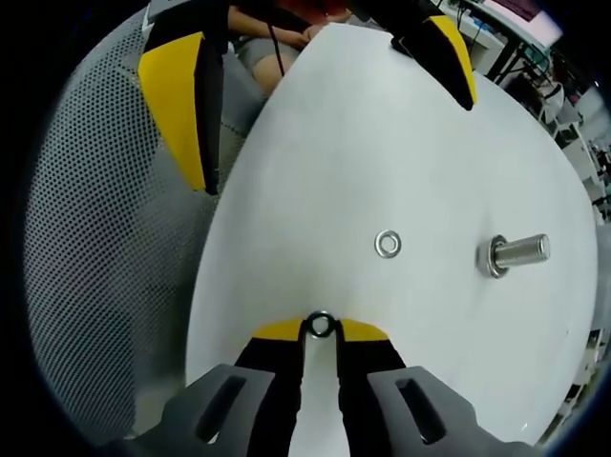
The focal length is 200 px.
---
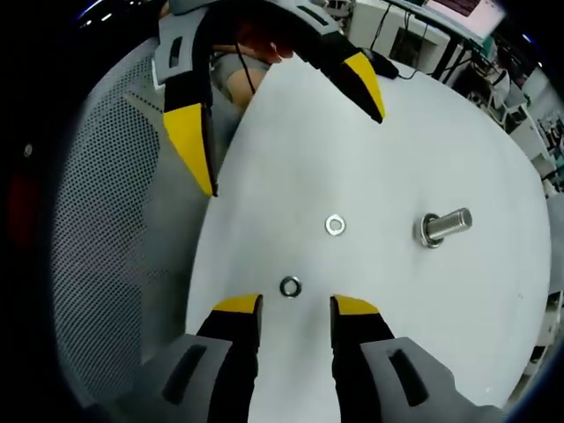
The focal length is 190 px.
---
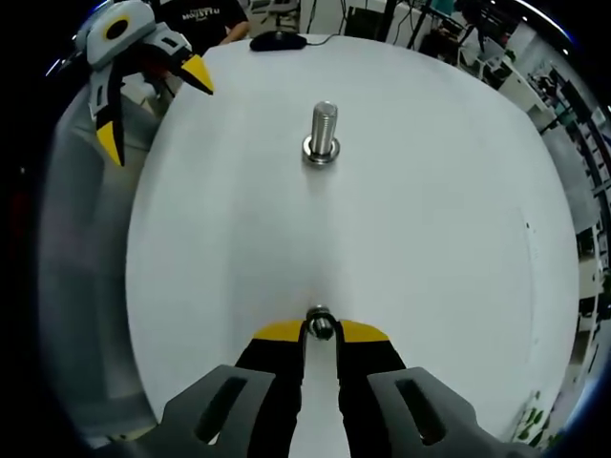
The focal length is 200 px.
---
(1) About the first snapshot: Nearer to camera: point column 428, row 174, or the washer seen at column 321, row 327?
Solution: washer seen at column 321, row 327
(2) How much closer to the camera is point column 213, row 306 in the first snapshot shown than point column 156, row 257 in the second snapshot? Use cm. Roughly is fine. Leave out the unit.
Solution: 2
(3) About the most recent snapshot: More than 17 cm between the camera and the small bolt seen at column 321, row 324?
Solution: No
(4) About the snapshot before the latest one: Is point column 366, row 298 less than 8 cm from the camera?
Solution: No
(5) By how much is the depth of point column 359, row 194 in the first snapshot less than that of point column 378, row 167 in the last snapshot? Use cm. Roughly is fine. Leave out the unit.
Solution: 5
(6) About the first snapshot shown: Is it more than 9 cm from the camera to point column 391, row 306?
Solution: Yes
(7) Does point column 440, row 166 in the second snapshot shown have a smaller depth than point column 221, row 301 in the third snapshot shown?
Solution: No
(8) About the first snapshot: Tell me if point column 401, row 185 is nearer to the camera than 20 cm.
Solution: Yes
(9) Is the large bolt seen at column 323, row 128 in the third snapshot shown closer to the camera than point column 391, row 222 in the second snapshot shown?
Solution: Yes
